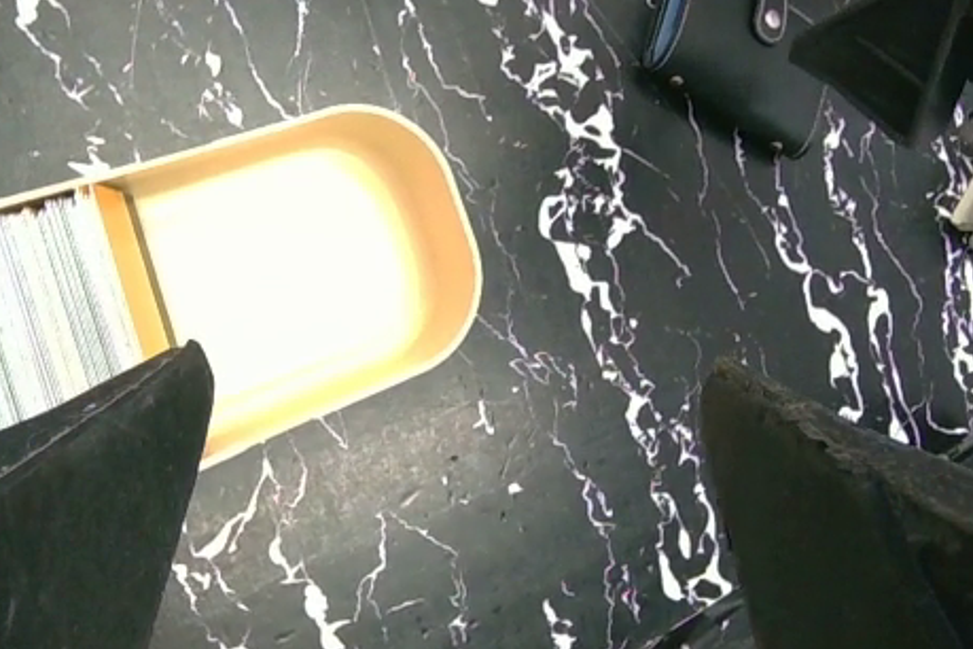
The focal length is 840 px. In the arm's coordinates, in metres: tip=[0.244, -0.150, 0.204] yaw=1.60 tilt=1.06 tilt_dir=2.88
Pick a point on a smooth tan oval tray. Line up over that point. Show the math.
Smooth tan oval tray: at (310, 242)
Where the gripper would land: (234, 366)
Gap right in the image ≈ 0.028 m
Gap up in the image ≈ 0.049 m
Image right, in the arm's axes = (cos(yaw), sin(yaw)) = (cos(1.60), sin(1.60)) = (-0.029, 1.000)
Image up, in the arm's axes = (-sin(yaw), cos(yaw)) = (-1.000, -0.029)
Move = gap right · image right + gap up · image up = 0.028 · (-0.029, 1.000) + 0.049 · (-1.000, -0.029) = (-0.050, 0.027) m
Target = tip + move = (0.244, -0.150) + (-0.050, 0.027) = (0.194, -0.123) m
Length of the move = √((-0.050)² + 0.027²) = 0.057 m
Already lined up (within 0.02 m)? 0.057 ≥ 0.02, so no
